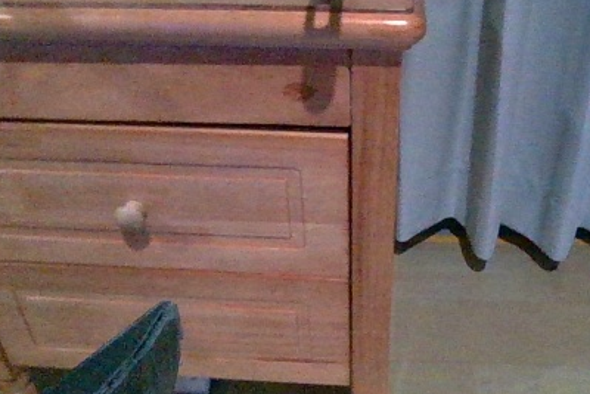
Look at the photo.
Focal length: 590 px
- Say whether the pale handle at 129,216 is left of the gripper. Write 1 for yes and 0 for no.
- 1
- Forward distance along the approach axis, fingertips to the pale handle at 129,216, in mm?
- 342 mm forward.
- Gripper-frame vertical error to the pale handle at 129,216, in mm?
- 196 mm down.
